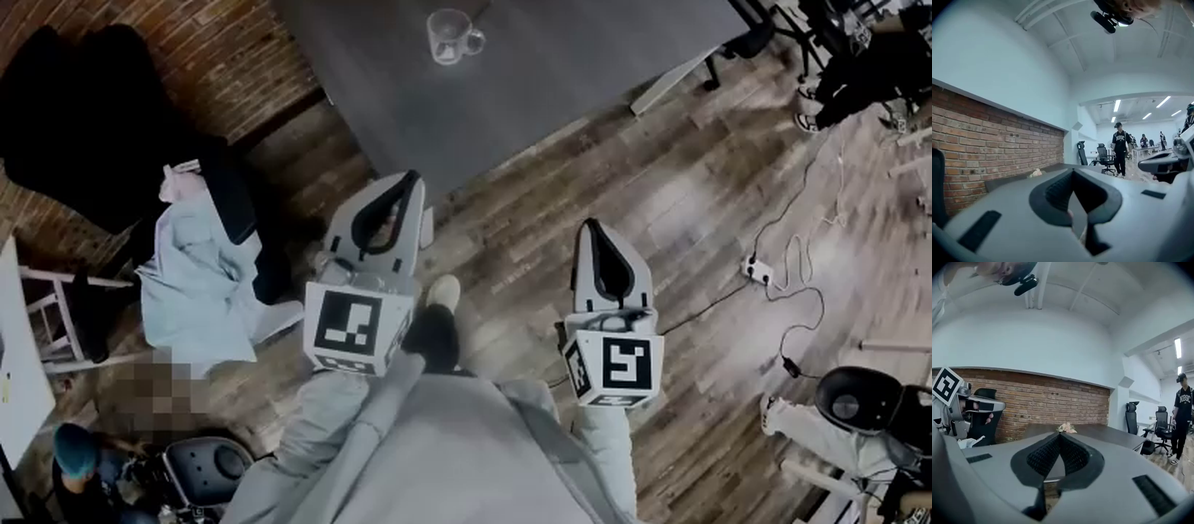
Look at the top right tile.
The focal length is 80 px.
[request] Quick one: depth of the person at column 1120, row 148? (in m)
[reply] 1.861
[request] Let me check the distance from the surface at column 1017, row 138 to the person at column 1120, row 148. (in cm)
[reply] 245.9
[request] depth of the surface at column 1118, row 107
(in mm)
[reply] 3034
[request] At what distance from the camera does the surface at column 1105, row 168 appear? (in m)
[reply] 2.438
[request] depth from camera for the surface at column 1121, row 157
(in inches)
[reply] 72.4
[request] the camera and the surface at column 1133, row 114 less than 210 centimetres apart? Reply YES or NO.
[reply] NO
